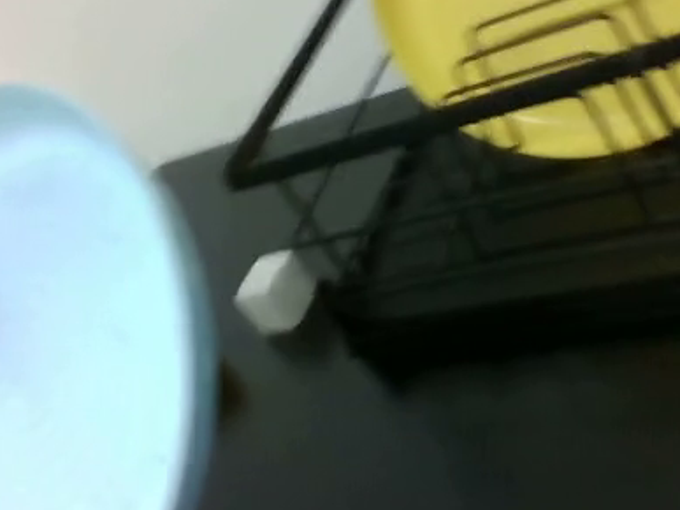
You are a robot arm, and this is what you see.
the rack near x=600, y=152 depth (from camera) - 22 inches
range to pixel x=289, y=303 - 25 inches
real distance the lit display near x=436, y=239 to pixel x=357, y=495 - lit display not visible
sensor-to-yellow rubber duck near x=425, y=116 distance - not in view
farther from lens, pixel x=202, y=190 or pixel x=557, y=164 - pixel x=202, y=190
